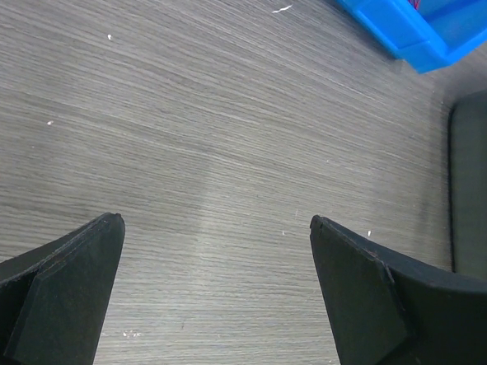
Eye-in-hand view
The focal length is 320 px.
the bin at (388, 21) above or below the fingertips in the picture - above
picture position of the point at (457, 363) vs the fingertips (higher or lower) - lower
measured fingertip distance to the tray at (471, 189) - 0.374 m
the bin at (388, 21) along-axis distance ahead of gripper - 0.223 m
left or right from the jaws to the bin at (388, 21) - right
